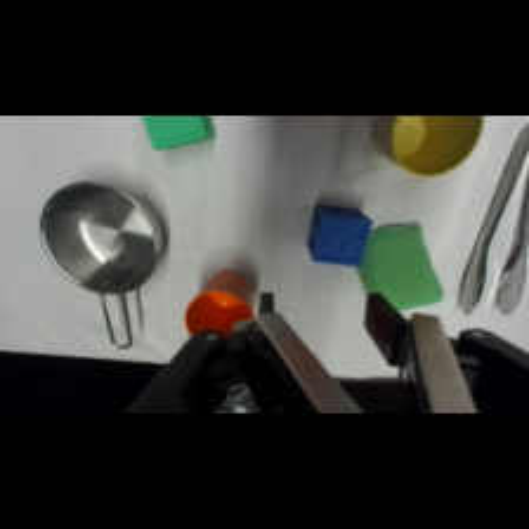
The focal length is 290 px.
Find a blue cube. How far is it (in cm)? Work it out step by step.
Pixel: (338, 234)
Opposite edges: (313, 232), (367, 240)
Size in pixels = √((367 − 313)² + (240 − 232)²) = 55 px
Real size ≈ 6.1 cm
Depth = focal length × real size ÷ size in pixels = 290 × 6.1 ÷ 55 = 32.2 cm
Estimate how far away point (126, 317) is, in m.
0.412
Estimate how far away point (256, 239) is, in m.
0.375
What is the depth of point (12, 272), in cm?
39.8
